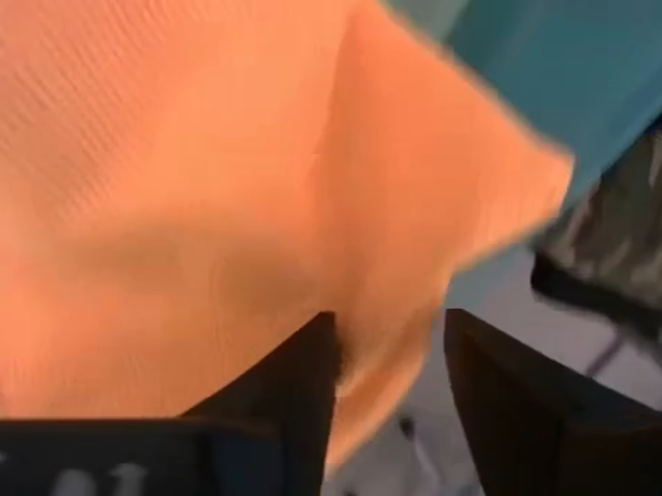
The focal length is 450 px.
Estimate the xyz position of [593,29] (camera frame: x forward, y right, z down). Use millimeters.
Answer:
(162, 98, -82)

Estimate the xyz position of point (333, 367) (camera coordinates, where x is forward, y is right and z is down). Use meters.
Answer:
(0.089, 0.000, 0.024)

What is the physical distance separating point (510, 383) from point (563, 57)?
14.6 cm

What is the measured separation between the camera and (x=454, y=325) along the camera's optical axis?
0.10 meters

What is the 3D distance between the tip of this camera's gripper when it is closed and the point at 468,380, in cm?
2.6

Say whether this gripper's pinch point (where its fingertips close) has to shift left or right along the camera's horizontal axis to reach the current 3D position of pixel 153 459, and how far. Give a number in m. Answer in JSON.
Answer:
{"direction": "left", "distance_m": 0.029}

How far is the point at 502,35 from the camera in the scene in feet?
0.51

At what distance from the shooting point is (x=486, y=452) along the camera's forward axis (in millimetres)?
81

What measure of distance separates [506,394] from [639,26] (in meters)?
0.17

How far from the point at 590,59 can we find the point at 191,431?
19.3 cm

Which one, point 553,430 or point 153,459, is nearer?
point 153,459

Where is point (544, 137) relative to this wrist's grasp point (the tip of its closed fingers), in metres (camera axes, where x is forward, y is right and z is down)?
(0.068, 0.072, -0.065)

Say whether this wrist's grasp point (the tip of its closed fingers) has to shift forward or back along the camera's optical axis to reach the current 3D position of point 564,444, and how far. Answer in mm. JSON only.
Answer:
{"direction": "back", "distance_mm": 53}

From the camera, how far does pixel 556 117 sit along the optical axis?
0.18 metres

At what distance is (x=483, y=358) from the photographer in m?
0.08

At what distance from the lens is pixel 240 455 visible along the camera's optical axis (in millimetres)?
41

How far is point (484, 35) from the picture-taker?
0.15m

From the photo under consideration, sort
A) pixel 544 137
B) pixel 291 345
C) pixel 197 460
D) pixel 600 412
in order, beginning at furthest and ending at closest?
1. pixel 544 137
2. pixel 291 345
3. pixel 600 412
4. pixel 197 460

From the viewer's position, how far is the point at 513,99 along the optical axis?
0.17 meters

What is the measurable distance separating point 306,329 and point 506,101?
0.13 meters

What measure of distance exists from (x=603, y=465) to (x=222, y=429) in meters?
0.04

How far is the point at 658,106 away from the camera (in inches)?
7.16

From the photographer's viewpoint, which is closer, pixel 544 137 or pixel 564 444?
pixel 564 444

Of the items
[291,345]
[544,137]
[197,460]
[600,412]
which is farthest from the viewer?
[544,137]

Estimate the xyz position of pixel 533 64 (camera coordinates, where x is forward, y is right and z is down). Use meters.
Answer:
(0.163, 0.075, -0.068)

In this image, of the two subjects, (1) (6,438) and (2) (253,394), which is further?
(2) (253,394)
